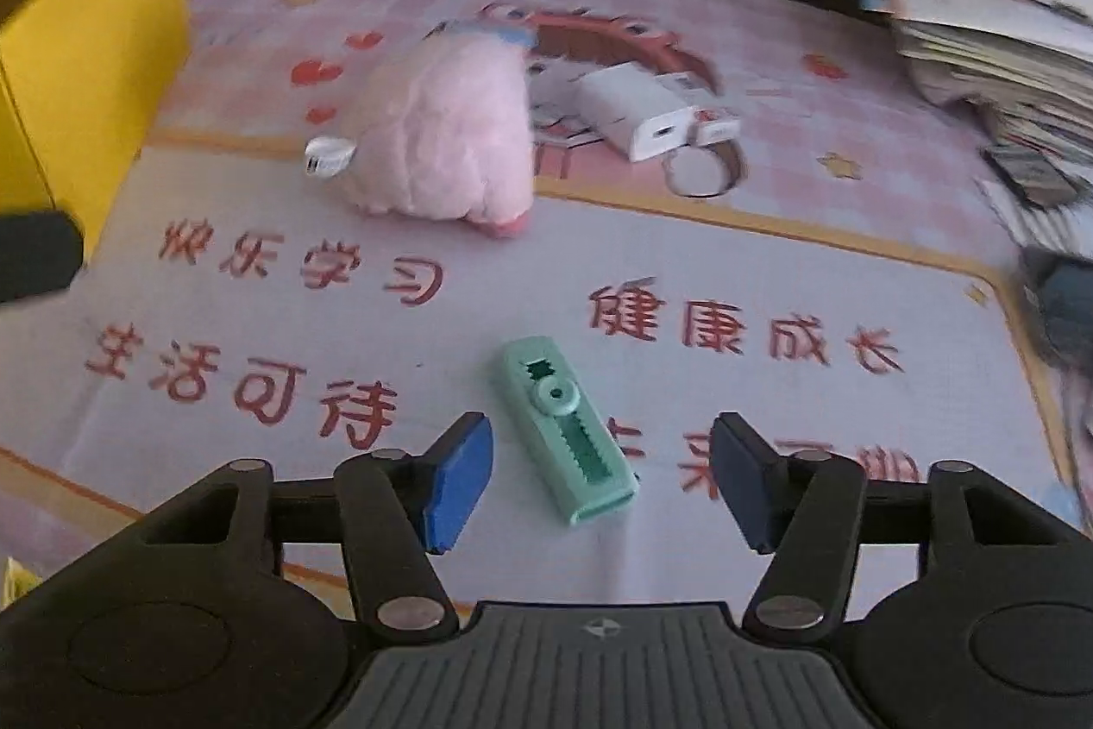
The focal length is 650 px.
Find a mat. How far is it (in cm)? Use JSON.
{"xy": [467, 322], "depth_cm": 24.2}
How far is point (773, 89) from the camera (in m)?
0.411
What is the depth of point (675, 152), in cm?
33.9
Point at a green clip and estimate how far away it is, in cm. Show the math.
Position in the image: (568, 432)
Opposite edges: (526, 446), (594, 410)
Size in pixels = √((594 − 526)² + (446 − 410)²) = 77 px
True size ≈ 2.5 cm
Distance = focal length × true size / size in pixels = 650 × 2.5 / 77 = 21.1 cm
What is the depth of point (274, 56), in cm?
36.0
